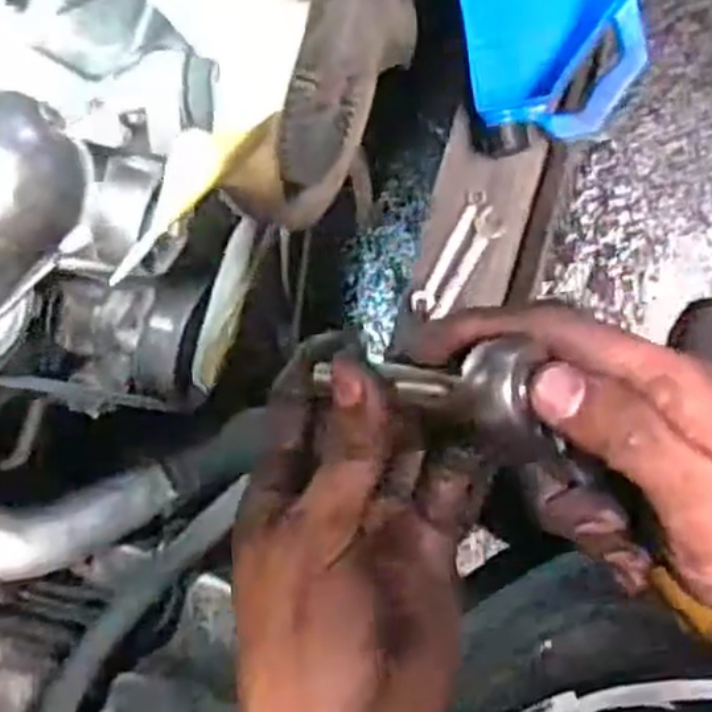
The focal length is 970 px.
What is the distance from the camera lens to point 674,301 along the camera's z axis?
134.3 centimetres

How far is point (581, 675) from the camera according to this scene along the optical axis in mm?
466

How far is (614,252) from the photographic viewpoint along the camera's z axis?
4.444 feet

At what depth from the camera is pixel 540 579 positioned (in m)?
0.475

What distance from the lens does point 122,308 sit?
78.0 cm

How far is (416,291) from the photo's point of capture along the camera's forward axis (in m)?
0.885

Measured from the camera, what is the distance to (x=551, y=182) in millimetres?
1002

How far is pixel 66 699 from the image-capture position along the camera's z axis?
2.493 feet

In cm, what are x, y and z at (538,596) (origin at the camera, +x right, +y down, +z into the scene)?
(8.9, 11.4, 47.5)

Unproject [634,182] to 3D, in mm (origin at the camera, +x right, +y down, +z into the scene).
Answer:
(403, -250, 1350)

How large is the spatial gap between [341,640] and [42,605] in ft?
1.763

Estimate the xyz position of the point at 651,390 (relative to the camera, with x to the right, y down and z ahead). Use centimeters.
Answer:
(9.1, 1.0, 29.2)

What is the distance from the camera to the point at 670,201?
134.2 cm
